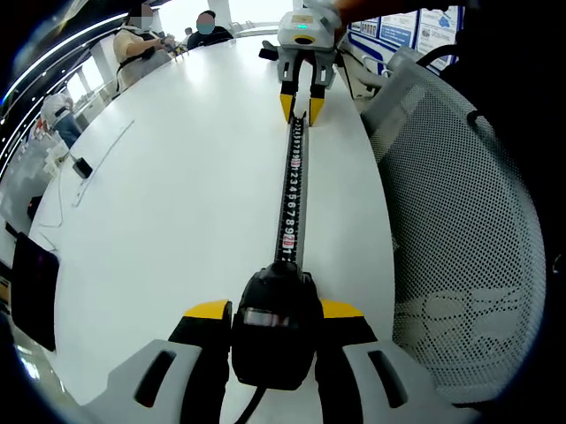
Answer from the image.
In this image, is the surface at (287, 104) over 10 centimeters away from the camera?
Answer: yes
So how far away from us is the tape measure case near (272, 340) in this picture in centimetres?
Answer: The tape measure case near (272, 340) sits about 7.7 centimeters away.
please estimate depth for the surface at (336, 110)
[centimetres]
Answer: 31.5 centimeters from the camera.
Along the viewing direction, how far away is the surface at (333, 238) in centimetres?
Answer: Around 19.3 centimeters.
